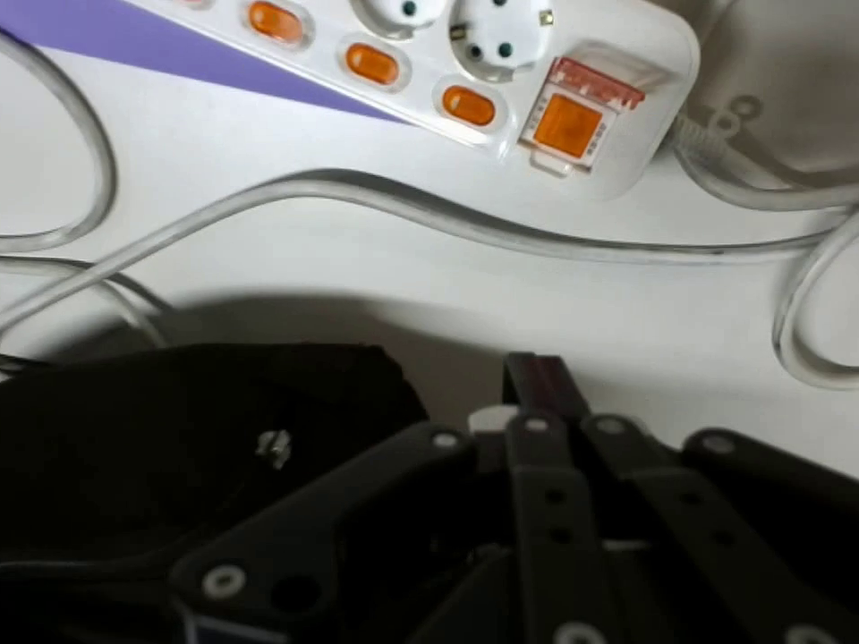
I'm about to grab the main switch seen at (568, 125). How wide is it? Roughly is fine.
approx. 2 centimetres
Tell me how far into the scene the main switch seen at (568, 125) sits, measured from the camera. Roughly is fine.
approx. 27 centimetres
